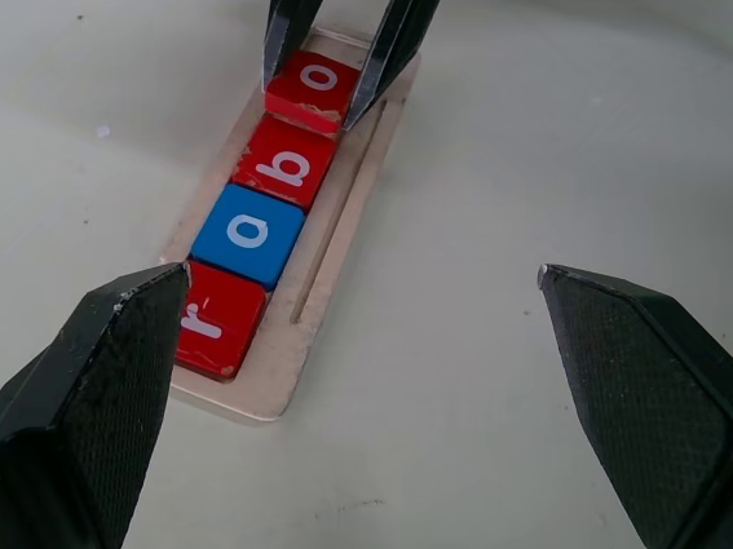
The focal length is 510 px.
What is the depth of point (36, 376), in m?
0.06
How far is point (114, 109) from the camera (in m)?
0.21
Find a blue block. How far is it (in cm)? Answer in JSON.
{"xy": [248, 233], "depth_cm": 18.0}
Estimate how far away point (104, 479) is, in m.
0.07
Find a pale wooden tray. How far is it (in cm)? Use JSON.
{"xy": [260, 392], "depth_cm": 16.1}
